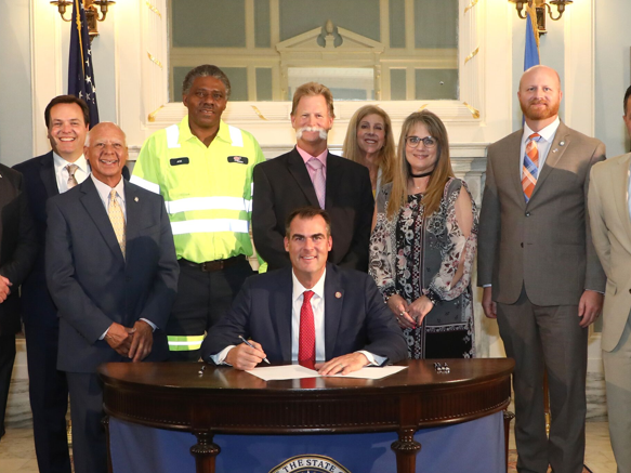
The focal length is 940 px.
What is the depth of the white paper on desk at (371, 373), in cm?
302.0
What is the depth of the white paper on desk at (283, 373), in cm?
303.9
